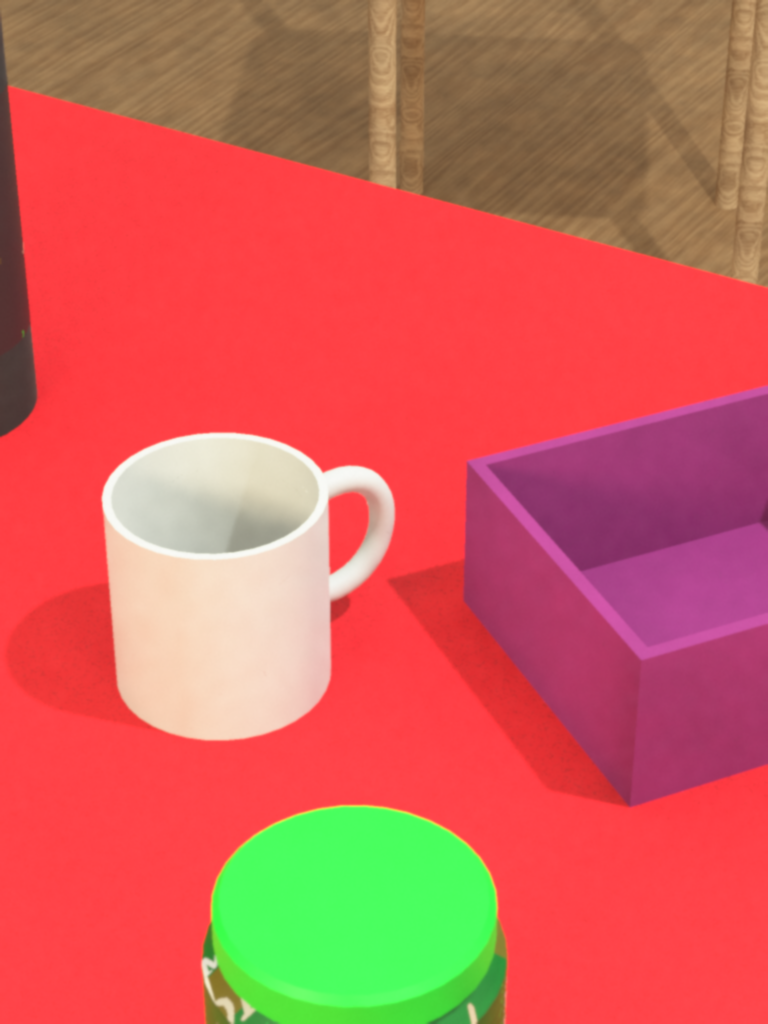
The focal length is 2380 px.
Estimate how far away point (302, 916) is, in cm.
61.4
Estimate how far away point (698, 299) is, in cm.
115.6
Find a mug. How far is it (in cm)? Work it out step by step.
Location: (229, 609)
Edges: (242, 434), (266, 732)
Apparent size = sqrt((266 - 242)**2 + (732 - 434)**2) = 299 px
Real size ~ 11.3 cm
Distance = focal length * real size / apparent size = 2380 * 11.3 / 299 = 89.9 cm
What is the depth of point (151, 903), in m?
0.811
